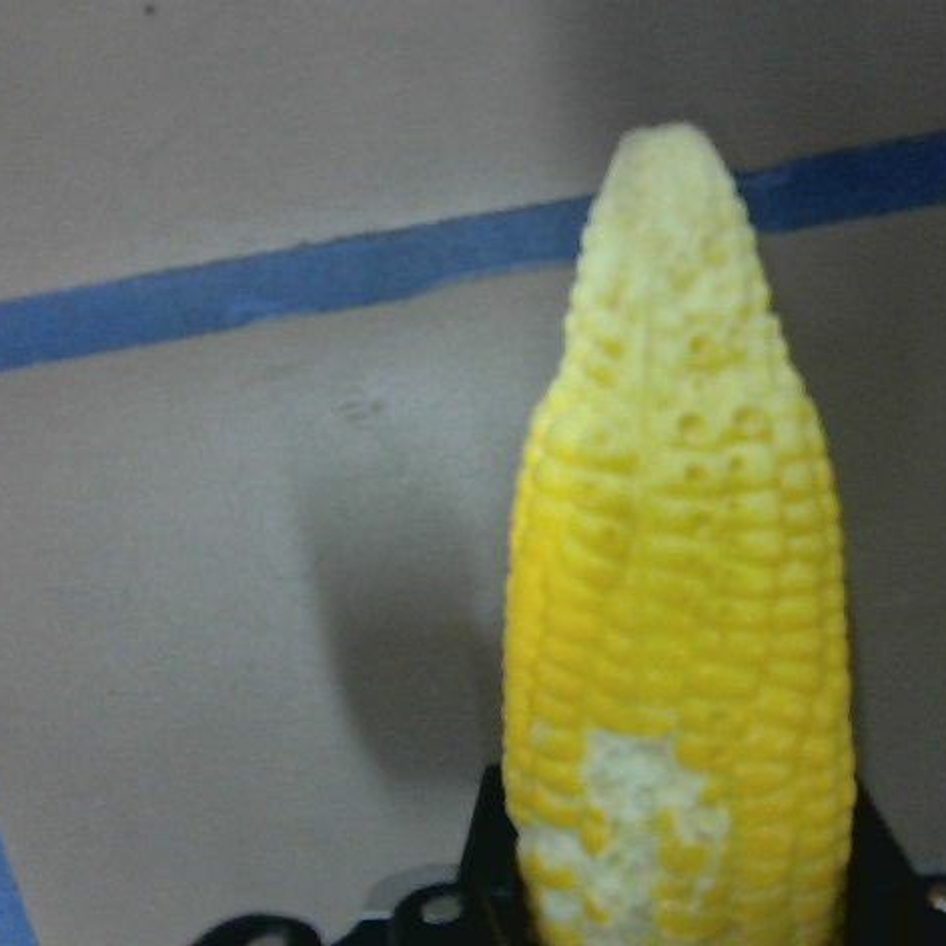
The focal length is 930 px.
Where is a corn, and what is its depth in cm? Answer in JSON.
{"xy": [678, 762], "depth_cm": 10.9}
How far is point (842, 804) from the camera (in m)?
0.116
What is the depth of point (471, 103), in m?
0.143
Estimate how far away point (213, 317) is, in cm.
14.9
